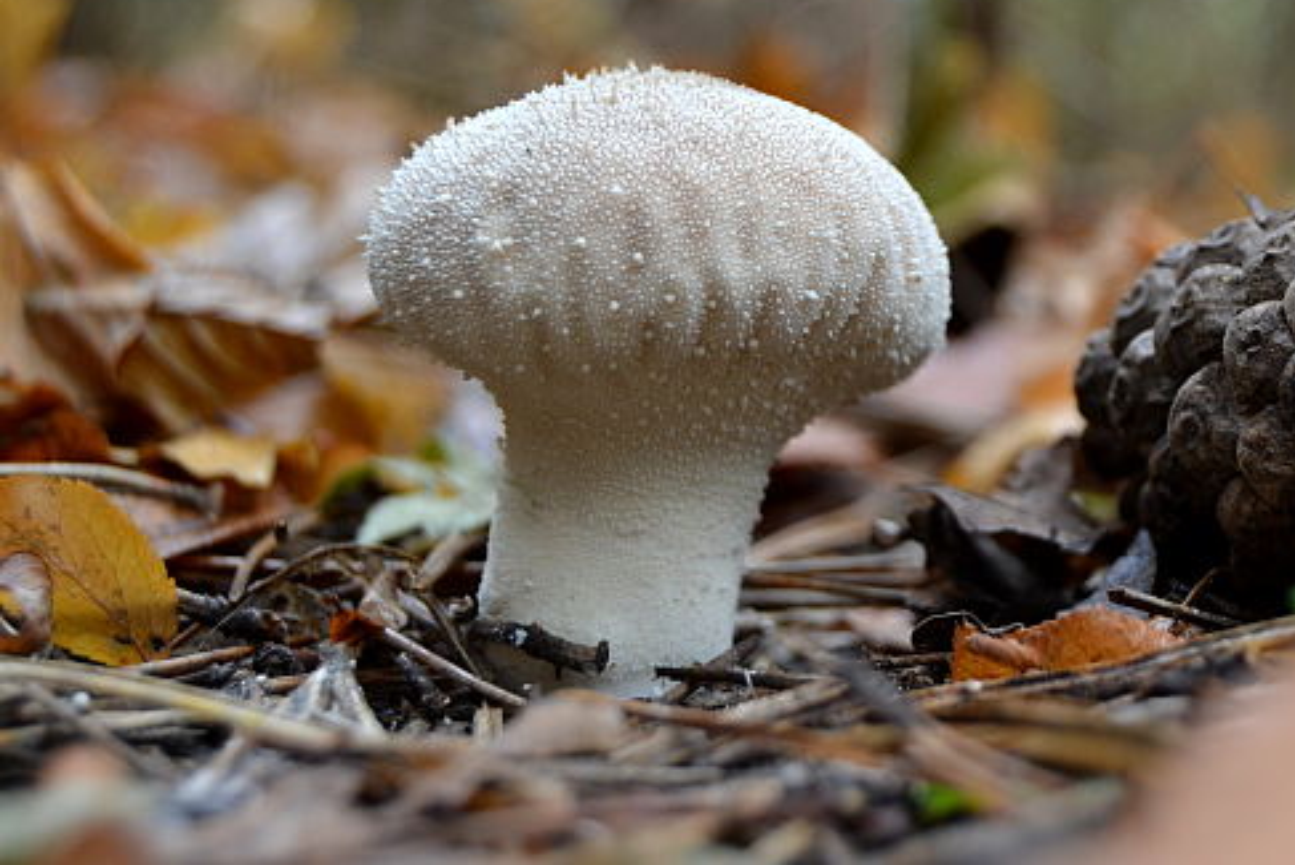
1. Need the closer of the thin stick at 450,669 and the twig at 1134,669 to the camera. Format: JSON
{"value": "twig"}
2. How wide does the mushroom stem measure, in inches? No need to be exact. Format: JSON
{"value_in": 1}
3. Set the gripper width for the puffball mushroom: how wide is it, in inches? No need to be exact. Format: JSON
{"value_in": 2}
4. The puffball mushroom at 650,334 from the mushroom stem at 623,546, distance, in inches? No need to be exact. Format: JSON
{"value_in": 1}
